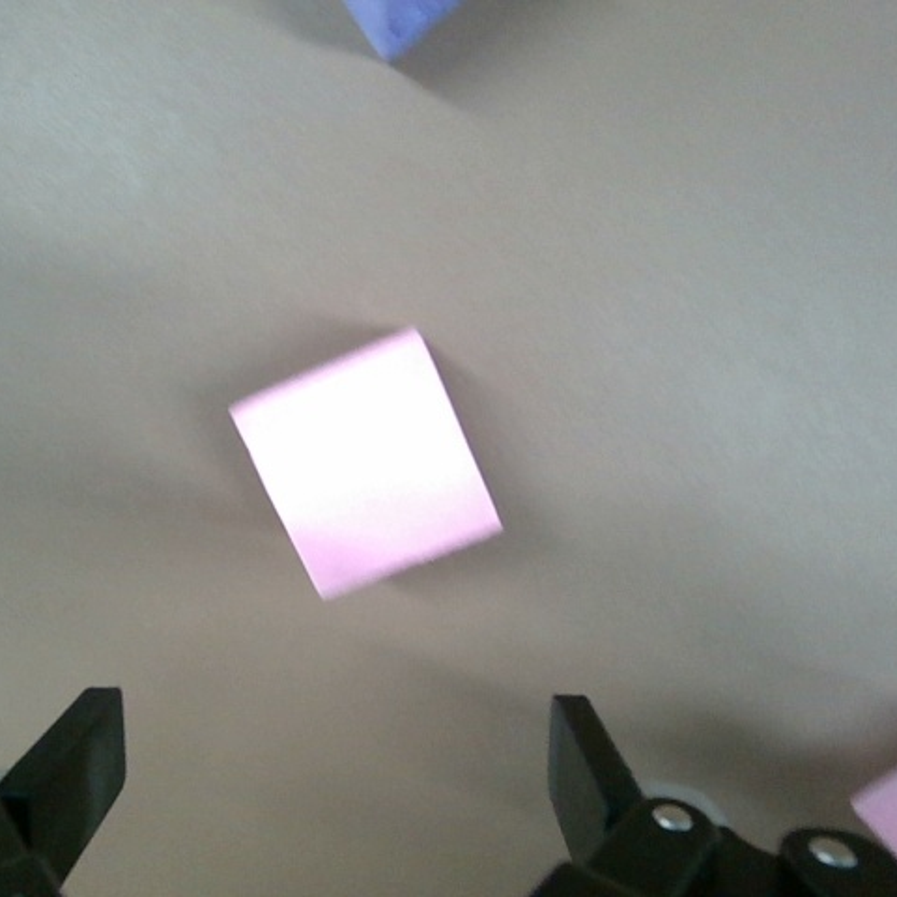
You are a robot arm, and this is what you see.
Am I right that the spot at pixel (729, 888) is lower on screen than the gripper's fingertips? Yes.
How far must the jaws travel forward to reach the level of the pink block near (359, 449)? Roughly 1.8 inches.
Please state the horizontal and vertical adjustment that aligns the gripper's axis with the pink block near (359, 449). Adjust 0.1 inches to the right and 2.4 inches up.
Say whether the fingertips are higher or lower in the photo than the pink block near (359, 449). In the photo, the fingertips appear lower than the pink block near (359, 449).
